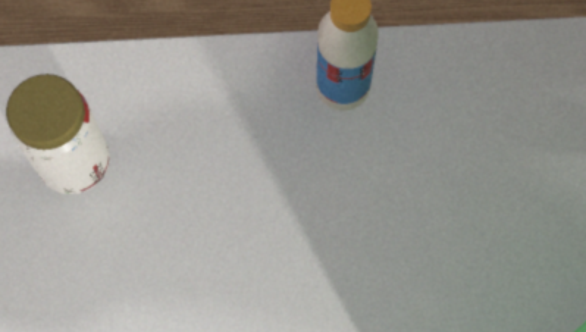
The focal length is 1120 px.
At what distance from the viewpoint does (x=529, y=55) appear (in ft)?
3.205

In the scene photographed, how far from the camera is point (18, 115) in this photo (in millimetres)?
832

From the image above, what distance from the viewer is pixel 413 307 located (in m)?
0.905

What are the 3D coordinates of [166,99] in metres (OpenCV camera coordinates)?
(-0.109, -0.057, 0.965)

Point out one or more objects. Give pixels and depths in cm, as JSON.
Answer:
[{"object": "bottle", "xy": [347, 50], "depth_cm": 85.6}, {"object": "jar", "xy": [58, 132], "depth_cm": 82.8}]

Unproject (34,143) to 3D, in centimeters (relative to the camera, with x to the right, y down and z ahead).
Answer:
(-19.1, -1.7, 82.7)

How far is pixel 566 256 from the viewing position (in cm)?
91.8

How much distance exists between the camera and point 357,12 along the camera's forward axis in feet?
2.715

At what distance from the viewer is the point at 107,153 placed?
3.064ft

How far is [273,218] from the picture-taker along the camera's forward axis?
930 mm

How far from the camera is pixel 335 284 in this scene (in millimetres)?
912
